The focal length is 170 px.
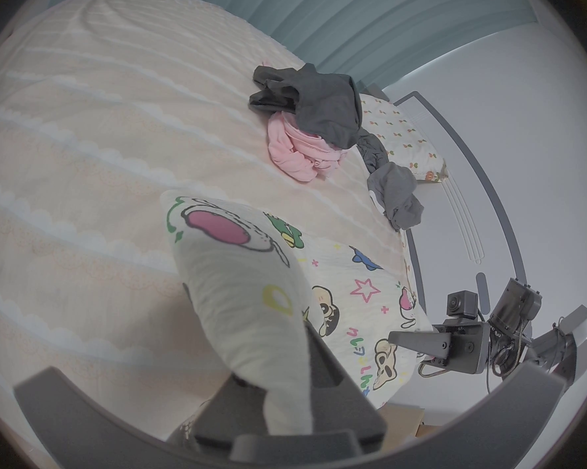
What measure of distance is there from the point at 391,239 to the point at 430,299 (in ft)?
1.086

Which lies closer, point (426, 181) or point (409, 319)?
point (409, 319)

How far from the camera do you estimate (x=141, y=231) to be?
10.9cm

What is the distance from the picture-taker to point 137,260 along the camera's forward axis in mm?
102

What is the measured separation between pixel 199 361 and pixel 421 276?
0.807 meters

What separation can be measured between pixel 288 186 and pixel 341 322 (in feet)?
0.625

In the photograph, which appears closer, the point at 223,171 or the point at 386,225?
the point at 223,171

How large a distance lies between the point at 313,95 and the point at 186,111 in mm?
181

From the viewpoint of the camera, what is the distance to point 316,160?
0.259 meters

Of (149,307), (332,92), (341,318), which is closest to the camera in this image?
(149,307)

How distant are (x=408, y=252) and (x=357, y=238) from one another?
437 millimetres

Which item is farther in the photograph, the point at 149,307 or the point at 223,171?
the point at 223,171

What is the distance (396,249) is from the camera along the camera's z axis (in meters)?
0.554

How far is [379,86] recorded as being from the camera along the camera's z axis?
1061mm

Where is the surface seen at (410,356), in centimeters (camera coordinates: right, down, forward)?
(12.1, 12.5, 13.2)

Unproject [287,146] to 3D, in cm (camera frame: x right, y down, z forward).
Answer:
(-0.9, -13.3, 24.0)

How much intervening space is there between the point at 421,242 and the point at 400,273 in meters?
0.268

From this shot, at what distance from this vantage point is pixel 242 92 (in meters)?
0.250

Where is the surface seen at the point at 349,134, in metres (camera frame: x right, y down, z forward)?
(0.102, -0.179, 0.272)

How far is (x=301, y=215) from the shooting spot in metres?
0.246

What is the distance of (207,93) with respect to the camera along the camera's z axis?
0.194m

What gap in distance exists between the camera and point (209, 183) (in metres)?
0.163

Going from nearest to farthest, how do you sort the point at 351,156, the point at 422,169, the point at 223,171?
the point at 223,171
the point at 351,156
the point at 422,169
